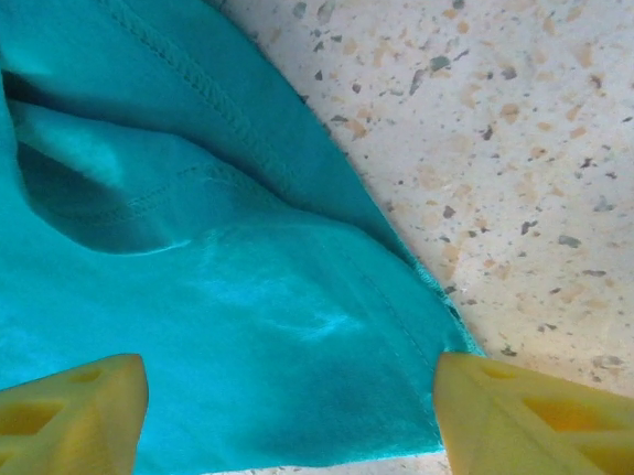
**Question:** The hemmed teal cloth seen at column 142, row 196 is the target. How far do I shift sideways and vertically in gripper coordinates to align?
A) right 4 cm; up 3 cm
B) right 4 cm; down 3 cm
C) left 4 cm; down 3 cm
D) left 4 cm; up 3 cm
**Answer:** D

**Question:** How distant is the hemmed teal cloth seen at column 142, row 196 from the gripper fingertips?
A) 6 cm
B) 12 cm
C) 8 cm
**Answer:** A

